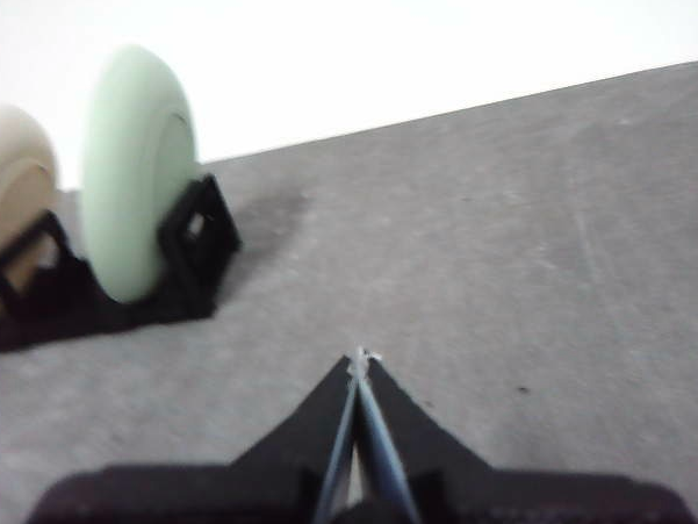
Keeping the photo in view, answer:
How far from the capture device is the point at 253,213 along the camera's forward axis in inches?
22.81

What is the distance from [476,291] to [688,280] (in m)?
0.13

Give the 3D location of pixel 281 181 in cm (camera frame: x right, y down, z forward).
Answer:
(-8.2, -9.8, 64.0)

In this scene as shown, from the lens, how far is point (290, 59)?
0.71 m

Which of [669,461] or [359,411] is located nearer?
[359,411]

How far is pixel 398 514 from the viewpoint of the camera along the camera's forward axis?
0.07 metres

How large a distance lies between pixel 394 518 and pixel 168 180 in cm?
38.8

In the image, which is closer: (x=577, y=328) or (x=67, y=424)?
(x=577, y=328)

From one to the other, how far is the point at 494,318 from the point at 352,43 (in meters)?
0.49

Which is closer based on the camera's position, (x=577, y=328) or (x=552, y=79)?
(x=577, y=328)

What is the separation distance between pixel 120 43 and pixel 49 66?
0.11 m

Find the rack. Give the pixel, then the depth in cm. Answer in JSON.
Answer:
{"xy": [110, 317], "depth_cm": 42.7}

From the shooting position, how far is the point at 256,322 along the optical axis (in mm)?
401

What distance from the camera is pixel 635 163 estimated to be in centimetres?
47.3

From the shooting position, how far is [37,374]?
0.41 metres

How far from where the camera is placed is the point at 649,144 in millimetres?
496

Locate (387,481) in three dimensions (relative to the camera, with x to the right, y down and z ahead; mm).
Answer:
(6, 33, 78)

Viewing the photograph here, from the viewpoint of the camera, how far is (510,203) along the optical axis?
1.520 feet
